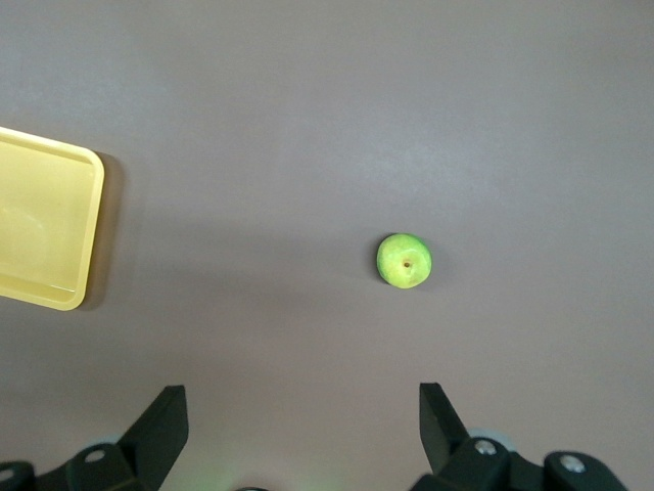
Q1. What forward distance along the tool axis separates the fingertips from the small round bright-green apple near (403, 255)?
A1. 403 millimetres.

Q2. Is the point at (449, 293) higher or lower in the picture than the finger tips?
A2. Higher.

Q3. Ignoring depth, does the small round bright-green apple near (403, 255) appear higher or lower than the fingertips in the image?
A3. Higher.

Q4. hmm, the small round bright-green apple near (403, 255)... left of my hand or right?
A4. Right.

